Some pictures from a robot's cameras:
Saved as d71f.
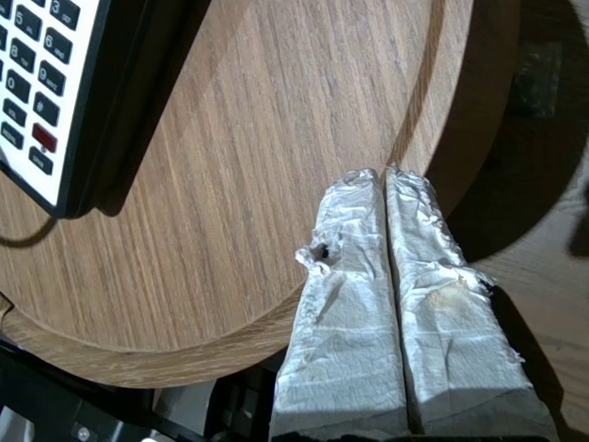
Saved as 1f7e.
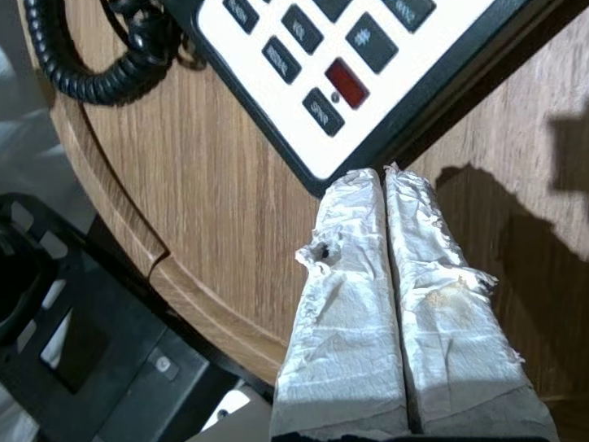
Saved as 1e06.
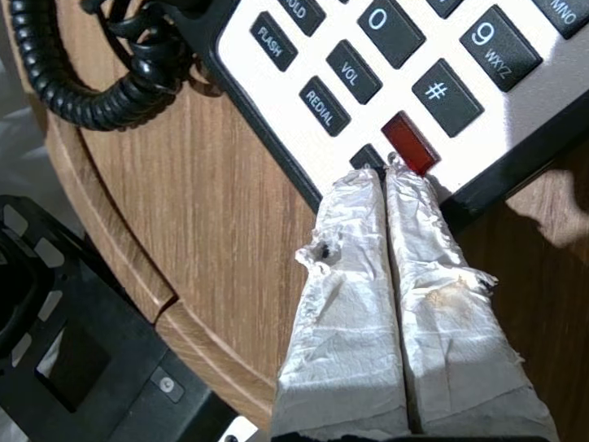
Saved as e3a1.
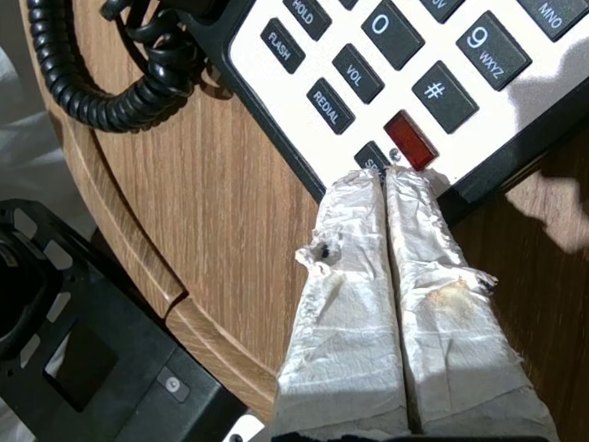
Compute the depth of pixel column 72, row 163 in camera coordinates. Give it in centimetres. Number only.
24.4
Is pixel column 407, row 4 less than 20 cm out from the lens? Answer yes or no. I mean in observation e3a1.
Yes
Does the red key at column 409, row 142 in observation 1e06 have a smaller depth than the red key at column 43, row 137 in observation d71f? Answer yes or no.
Yes
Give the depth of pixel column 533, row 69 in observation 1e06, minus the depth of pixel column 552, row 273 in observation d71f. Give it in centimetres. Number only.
-64.2
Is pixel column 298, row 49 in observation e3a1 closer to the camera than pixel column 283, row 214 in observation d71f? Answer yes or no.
Yes
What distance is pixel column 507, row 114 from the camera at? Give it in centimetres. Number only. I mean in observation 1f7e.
16.9
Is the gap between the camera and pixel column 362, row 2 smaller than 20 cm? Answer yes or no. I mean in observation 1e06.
Yes
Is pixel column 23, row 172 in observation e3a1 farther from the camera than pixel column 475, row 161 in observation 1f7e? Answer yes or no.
Yes
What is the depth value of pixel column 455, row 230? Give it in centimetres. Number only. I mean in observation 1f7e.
18.6
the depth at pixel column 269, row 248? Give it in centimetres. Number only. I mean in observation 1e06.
19.9
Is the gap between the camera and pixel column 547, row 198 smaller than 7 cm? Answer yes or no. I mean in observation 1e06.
No
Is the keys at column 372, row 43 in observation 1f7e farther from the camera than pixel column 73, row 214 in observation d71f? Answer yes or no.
No
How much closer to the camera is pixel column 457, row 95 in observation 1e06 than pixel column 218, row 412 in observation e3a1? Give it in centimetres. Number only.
29.8
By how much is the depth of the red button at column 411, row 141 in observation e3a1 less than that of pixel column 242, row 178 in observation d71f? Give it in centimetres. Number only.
12.3
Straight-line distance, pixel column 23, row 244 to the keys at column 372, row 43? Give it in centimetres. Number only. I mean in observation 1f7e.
43.5
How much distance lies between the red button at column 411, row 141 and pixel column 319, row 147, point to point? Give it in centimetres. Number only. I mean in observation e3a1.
2.9
